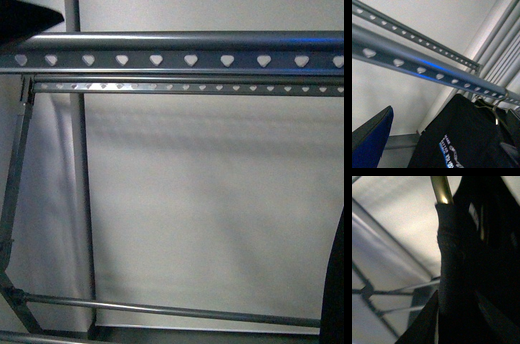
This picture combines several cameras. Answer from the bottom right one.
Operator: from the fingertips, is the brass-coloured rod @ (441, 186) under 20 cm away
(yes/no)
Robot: Yes
